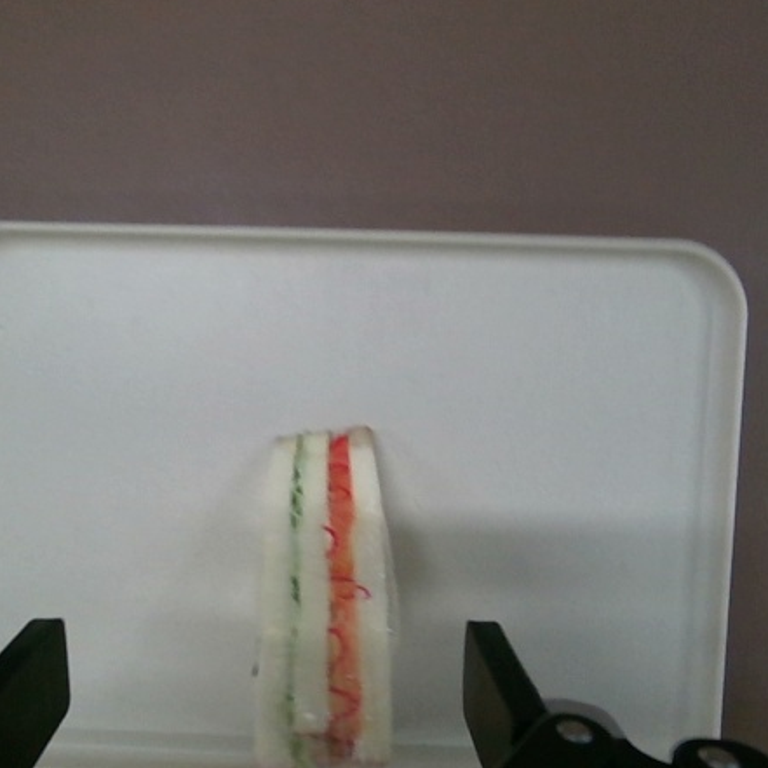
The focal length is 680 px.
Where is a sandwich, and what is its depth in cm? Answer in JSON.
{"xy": [326, 605], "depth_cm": 25.7}
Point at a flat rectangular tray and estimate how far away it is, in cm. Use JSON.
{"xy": [110, 425], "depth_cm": 32.4}
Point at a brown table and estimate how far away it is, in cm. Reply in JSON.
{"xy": [317, 93], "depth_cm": 31.6}
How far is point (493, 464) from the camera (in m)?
0.320
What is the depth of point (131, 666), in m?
0.329
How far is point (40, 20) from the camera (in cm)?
31.9
